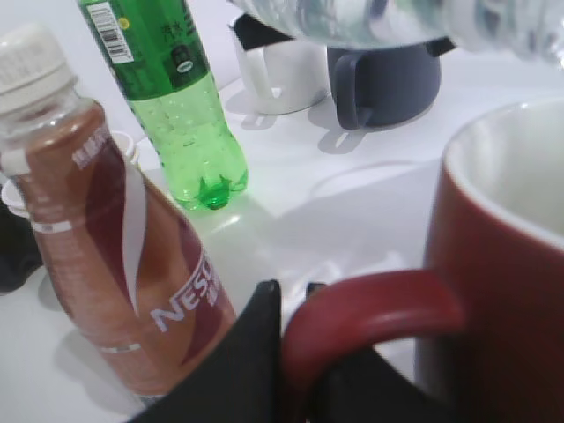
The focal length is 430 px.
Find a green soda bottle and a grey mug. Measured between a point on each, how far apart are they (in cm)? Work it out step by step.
Green soda bottle: at (166, 98), depth ≈ 26.4 cm
Grey mug: at (383, 79), depth ≈ 31.9 cm
Difference across the image ≈ 14.7 cm
Depth difference = 31.9 - 26.4 = 5.5 cm
Total distance = √(difference across the image² + depth difference²) = √(14.7² + 5.5²) = 15.7 cm
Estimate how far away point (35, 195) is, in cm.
13.1
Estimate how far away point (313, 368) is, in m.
0.074
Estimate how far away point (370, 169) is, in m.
0.305
